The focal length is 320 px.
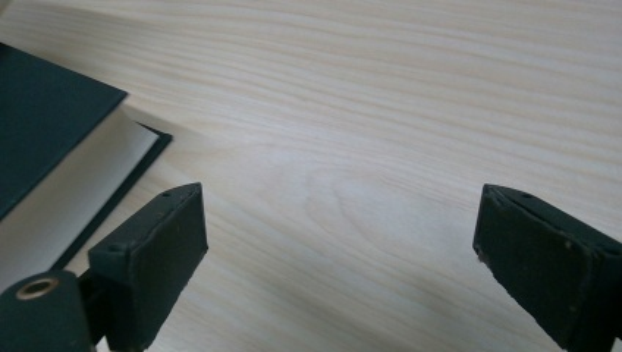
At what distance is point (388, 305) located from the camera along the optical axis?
11.4 centimetres

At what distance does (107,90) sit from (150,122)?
4.2 centimetres

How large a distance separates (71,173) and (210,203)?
55 millimetres

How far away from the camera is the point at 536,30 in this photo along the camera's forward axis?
17.6cm

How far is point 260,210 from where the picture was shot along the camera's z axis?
0.458 ft

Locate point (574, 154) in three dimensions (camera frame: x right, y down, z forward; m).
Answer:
(0.113, -0.009, 0.135)

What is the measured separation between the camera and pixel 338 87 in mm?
172

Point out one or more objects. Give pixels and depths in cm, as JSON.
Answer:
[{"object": "black book", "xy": [52, 132], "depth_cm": 12.5}]

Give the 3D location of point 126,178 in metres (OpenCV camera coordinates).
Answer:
(-0.090, 0.001, 0.155)

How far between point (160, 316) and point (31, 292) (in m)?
0.023

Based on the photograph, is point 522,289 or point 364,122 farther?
point 364,122

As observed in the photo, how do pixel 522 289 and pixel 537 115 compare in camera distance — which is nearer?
pixel 522 289

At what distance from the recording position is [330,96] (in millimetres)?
169

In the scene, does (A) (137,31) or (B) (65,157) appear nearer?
(B) (65,157)

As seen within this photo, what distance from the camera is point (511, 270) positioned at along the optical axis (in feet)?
0.245

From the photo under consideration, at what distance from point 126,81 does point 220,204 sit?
0.115 meters

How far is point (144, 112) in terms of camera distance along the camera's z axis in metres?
0.180

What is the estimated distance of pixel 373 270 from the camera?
0.398 ft
